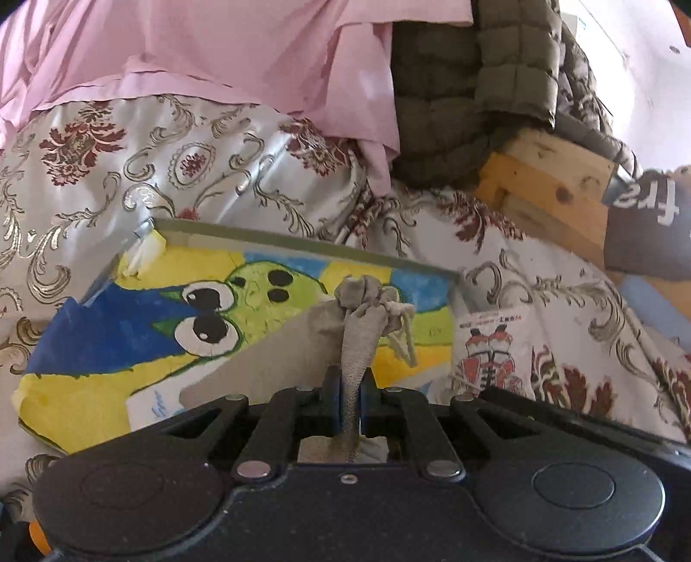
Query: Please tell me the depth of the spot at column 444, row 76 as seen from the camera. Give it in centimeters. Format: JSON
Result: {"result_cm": 47.5}
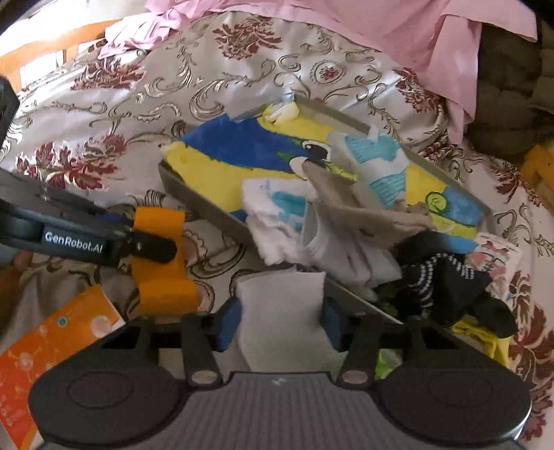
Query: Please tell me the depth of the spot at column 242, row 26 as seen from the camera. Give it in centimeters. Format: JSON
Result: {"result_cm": 41.2}
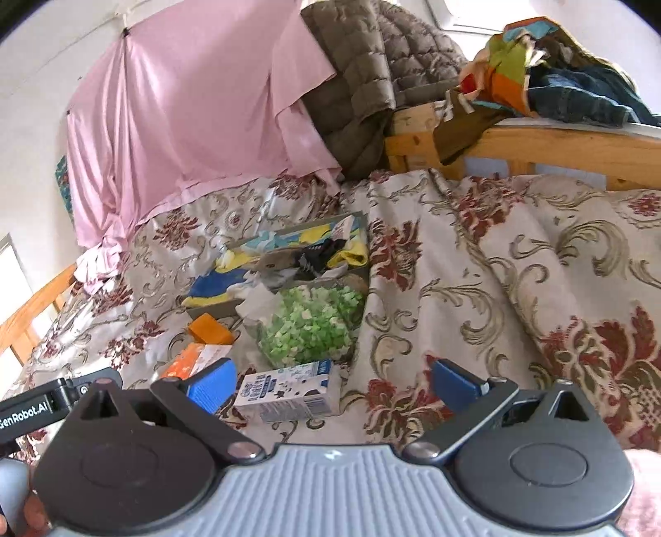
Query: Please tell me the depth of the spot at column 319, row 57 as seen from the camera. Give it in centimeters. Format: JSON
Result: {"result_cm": 73.8}
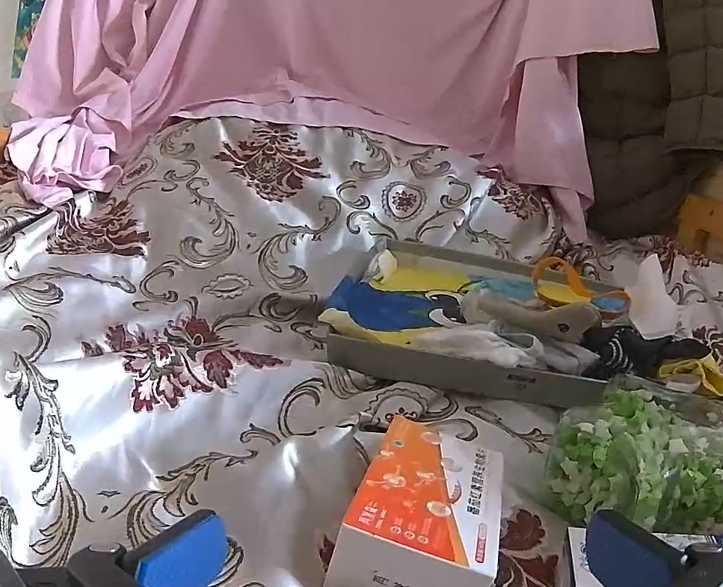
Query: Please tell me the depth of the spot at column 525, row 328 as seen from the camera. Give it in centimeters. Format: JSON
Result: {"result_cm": 46.2}
